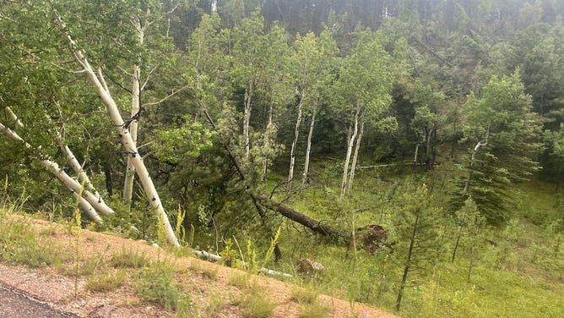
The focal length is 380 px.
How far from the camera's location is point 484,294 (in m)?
14.2

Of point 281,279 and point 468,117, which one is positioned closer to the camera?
point 281,279

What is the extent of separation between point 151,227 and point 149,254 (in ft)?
15.7

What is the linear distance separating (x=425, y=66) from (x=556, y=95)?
39.8ft

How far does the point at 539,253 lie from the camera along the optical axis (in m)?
19.1

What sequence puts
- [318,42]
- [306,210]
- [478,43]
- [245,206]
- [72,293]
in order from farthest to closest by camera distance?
[478,43] > [318,42] > [306,210] > [245,206] > [72,293]

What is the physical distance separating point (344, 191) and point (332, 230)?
571 inches

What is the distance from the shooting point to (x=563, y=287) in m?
15.8

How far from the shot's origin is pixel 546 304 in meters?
13.8

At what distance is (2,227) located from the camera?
14.0ft

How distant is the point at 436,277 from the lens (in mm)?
14219

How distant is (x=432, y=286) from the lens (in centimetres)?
436

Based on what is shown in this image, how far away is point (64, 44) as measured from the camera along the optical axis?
8.09 m

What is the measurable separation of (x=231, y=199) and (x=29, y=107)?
5993 mm

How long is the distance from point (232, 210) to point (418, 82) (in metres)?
28.9

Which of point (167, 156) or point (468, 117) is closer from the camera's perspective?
point (167, 156)

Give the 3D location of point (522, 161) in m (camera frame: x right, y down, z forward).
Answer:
(17.48, 0.15, 27.61)

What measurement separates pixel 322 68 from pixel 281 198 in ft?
49.0

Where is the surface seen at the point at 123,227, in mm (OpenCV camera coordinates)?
(-3455, 1502, 8281)

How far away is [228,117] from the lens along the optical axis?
13336 millimetres

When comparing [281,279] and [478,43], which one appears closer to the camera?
[281,279]

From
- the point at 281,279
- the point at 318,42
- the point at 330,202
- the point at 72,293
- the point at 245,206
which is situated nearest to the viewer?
the point at 72,293

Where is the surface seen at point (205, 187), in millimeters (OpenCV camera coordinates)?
(-2454, 909, 12188)
